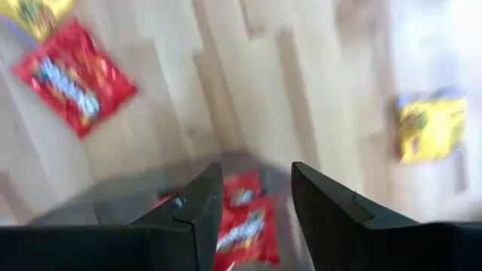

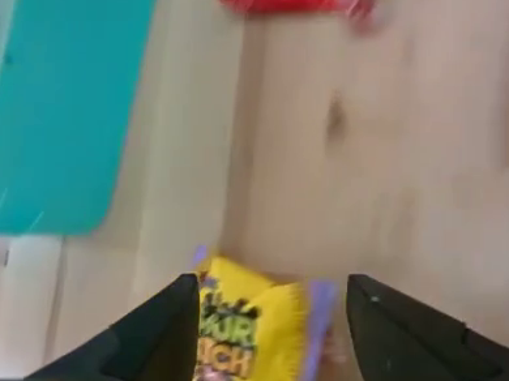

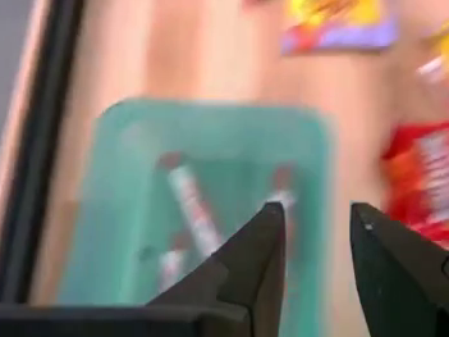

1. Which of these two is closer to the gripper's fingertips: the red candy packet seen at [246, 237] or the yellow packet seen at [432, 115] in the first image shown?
red candy packet
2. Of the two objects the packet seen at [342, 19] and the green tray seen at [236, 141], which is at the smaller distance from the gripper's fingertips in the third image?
green tray
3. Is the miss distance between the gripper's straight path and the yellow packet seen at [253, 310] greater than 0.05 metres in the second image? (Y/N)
N.
